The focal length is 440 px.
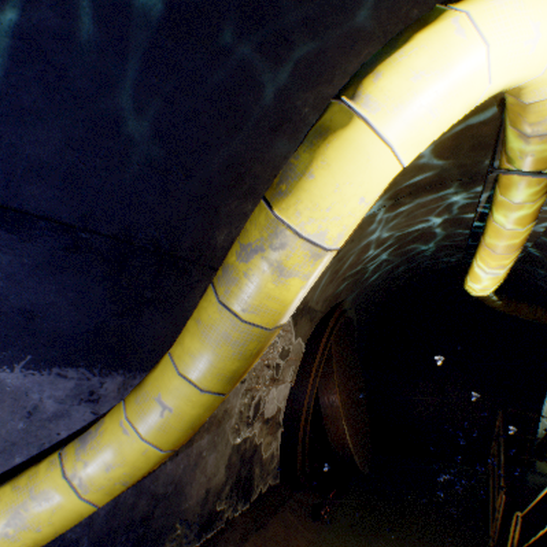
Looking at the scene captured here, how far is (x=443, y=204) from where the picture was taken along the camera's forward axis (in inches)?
207

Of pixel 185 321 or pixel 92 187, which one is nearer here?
pixel 92 187

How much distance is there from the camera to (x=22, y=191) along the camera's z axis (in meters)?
2.72

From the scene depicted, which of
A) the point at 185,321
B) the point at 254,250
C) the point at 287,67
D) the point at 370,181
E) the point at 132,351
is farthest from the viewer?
the point at 185,321

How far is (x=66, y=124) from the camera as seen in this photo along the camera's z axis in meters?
2.68

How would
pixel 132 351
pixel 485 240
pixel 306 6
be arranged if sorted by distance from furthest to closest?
1. pixel 485 240
2. pixel 132 351
3. pixel 306 6

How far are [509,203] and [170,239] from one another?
9.22ft

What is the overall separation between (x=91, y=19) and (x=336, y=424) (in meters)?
5.04

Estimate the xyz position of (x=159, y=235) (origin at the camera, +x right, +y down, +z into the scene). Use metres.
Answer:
(-0.77, -0.25, 3.13)

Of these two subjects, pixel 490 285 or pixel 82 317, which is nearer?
pixel 82 317

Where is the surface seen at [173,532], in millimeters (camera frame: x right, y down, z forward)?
(-845, 2207, 3588)

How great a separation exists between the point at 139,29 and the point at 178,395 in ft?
6.37

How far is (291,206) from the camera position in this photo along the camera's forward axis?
187 centimetres

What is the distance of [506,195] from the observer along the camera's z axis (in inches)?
143

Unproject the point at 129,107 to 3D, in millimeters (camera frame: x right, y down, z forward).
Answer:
(-831, -954, 2739)

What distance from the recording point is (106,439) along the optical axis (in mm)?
2335

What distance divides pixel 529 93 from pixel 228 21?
165 centimetres

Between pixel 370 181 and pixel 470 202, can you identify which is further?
pixel 470 202

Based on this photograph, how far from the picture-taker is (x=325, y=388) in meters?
5.87

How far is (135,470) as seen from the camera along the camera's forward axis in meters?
2.36

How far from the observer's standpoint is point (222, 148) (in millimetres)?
3058

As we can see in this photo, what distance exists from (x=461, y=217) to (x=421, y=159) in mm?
2020

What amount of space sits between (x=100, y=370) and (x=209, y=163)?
159 cm
